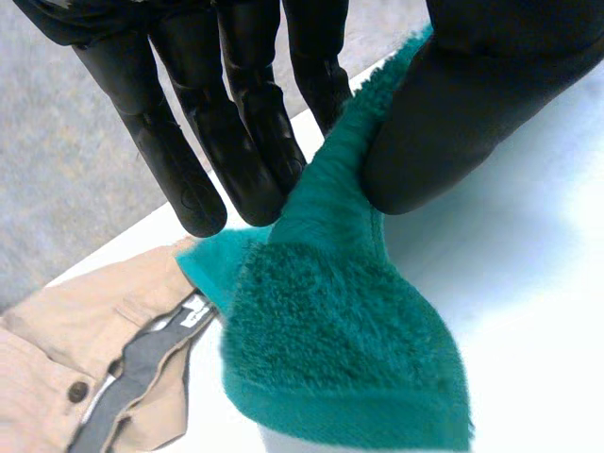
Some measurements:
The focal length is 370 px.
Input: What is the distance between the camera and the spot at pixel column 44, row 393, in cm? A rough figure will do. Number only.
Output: 35
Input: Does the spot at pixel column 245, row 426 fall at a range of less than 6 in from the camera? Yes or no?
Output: no
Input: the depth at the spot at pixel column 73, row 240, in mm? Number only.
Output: 678
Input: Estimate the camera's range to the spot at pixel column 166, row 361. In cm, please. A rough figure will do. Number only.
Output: 33
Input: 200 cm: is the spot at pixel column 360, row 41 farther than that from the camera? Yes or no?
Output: no
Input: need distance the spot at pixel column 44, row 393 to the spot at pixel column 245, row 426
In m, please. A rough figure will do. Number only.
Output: 0.21
